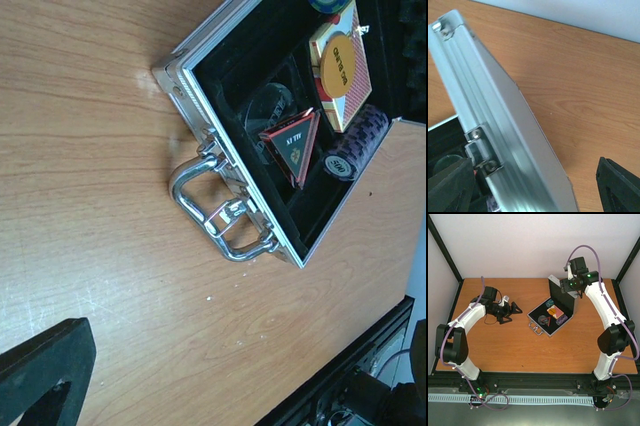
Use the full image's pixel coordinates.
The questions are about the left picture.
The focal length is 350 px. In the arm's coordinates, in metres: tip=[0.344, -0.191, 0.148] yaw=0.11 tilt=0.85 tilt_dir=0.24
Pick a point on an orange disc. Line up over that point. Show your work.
Orange disc: pixel (335, 67)
Spot straight below the gripper: (59, 223)
Gap right in the picture ≈ 0.211 m
Gap up in the picture ≈ 0.084 m
Picture right, in the arm's axes = (cos(yaw), sin(yaw)) = (cos(0.11), sin(0.11)) = (0.994, 0.110)
Picture up, in the arm's axes = (-sin(yaw), cos(yaw)) = (-0.110, 0.994)
Move = gap right · picture right + gap up · picture up = 0.211 · (0.994, 0.110) + 0.084 · (-0.110, 0.994) = (0.200, 0.107) m
Goal = tip + move = (0.344, -0.191) + (0.200, 0.107) = (0.544, -0.084) m
Length of the move = √(0.200² + 0.107²) = 0.227 m
Lined up already (within 0.02 m)? 0.227 ≥ 0.02, so no
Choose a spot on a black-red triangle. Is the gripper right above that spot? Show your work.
Black-red triangle: pixel (293, 151)
Spot straight below the gripper: (59, 223)
Gap right in the picture ≈ 0.173 m
Gap up in the picture ≈ 0.020 m
Picture right, in the arm's axes = (cos(yaw), sin(yaw)) = (cos(0.11), sin(0.11)) = (0.994, 0.110)
Picture up, in the arm's axes = (-sin(yaw), cos(yaw)) = (-0.110, 0.994)
Move = gap right · picture right + gap up · picture up = 0.173 · (0.994, 0.110) + 0.020 · (-0.110, 0.994) = (0.170, 0.039) m
Goal = tip + move = (0.344, -0.191) + (0.170, 0.039) = (0.514, -0.152) m
Length of the move = √(0.170² + 0.039²) = 0.174 m
Lined up (within 0.02 m)? 0.174 ≥ 0.02, so no
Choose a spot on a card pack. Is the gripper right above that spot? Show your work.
Card pack: pixel (355, 97)
Spot straight below the gripper: (59, 223)
Gap right in the picture ≈ 0.258 m
Gap up in the picture ≈ 0.060 m
Picture right, in the arm's axes = (cos(yaw), sin(yaw)) = (cos(0.11), sin(0.11)) = (0.994, 0.110)
Picture up, in the arm's axes = (-sin(yaw), cos(yaw)) = (-0.110, 0.994)
Move = gap right · picture right + gap up · picture up = 0.258 · (0.994, 0.110) + 0.060 · (-0.110, 0.994) = (0.250, 0.088) m
Goal = tip + move = (0.344, -0.191) + (0.250, 0.088) = (0.594, -0.103) m
Length of the move = √(0.250² + 0.088²) = 0.265 m
Lined up (within 0.02 m)? 0.265 ≥ 0.02, so no
